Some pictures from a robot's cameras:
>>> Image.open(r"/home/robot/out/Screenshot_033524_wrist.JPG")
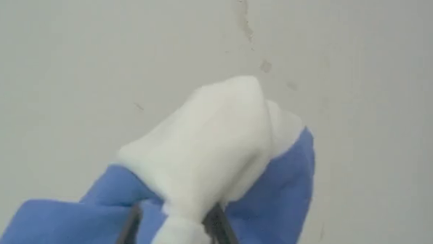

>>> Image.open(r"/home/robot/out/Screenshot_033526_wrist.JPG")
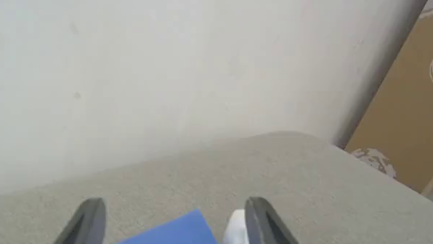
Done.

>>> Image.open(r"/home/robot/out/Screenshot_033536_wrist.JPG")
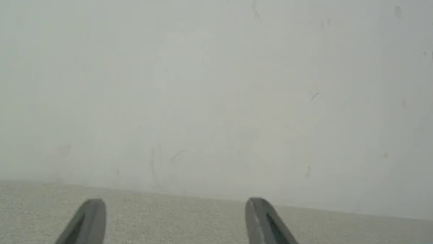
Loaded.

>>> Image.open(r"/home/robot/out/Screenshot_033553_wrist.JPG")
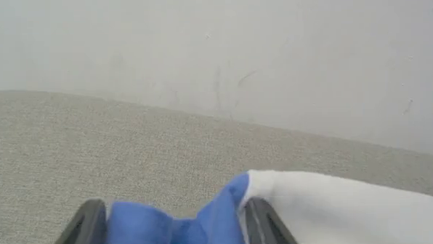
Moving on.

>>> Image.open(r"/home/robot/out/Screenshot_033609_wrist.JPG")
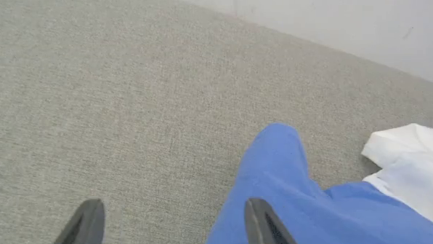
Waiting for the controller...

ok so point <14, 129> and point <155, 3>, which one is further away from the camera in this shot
The more distant is point <155, 3>.
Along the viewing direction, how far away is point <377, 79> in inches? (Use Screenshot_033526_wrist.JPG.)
Close to 48.3 inches.
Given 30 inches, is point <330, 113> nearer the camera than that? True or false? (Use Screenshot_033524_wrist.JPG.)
true
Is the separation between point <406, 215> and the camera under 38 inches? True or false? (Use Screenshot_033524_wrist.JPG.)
true
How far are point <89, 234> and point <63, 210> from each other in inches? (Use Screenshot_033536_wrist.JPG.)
The distance is about 12.8 inches.
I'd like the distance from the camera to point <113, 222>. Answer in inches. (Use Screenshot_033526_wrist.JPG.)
I'd say 11.9 inches.
